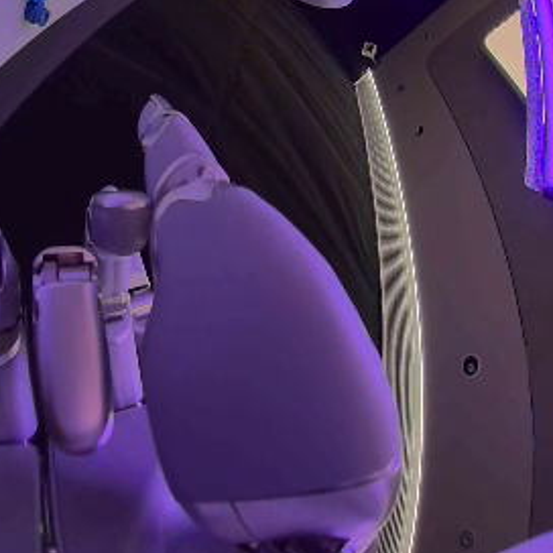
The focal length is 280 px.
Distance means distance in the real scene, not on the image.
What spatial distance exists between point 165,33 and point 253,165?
506mm

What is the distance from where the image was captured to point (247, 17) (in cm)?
129.9

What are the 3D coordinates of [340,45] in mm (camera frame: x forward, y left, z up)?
(2639, -839, 1956)

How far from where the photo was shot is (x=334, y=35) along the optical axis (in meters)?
2.557

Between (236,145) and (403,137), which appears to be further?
(403,137)

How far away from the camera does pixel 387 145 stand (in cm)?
225.2

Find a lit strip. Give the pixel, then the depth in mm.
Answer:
(389, 263), 1864 mm

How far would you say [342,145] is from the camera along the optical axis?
6.126ft

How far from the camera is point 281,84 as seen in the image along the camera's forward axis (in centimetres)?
135.0

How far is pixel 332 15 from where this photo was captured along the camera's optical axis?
7.896 feet

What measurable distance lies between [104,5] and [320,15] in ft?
9.370

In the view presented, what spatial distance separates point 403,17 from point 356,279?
2648 millimetres

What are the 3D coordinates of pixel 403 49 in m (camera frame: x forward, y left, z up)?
(2.524, -1.523, 1.847)

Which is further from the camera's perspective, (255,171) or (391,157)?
(391,157)

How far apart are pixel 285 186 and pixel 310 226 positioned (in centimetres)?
19.0

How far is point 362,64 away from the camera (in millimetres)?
2821

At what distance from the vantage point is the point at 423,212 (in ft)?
5.955

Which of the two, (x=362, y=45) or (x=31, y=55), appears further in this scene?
(x=362, y=45)
